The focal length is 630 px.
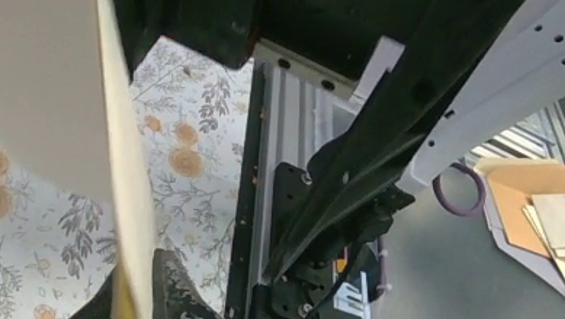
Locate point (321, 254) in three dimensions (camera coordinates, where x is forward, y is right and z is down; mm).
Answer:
(627, 35, 94)

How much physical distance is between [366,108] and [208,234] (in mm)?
425

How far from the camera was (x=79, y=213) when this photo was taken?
539 millimetres

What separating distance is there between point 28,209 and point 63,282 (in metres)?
0.074

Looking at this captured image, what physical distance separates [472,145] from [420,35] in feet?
1.255

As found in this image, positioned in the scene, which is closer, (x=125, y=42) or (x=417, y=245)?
(x=125, y=42)

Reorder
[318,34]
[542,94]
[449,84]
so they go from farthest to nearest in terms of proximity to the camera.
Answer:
[542,94] > [318,34] > [449,84]

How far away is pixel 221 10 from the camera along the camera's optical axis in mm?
245

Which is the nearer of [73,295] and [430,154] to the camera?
[73,295]

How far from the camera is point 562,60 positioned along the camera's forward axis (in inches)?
20.21

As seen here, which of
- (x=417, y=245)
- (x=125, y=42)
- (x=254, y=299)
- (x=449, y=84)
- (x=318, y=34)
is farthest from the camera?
(x=417, y=245)

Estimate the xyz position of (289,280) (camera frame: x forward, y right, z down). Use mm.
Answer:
(618, 5, 119)

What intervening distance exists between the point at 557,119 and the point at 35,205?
989 mm

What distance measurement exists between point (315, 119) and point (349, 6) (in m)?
0.605

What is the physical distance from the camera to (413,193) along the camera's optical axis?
56.5 centimetres

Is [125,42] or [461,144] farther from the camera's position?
[461,144]

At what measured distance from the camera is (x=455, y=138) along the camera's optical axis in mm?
550

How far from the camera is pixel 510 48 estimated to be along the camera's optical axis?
52.7 centimetres

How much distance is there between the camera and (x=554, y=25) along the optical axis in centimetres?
51.4

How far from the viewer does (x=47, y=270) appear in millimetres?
488

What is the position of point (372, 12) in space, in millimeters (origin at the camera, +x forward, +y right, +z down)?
(215, 28, -48)

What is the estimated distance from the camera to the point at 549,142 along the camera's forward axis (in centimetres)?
114.6
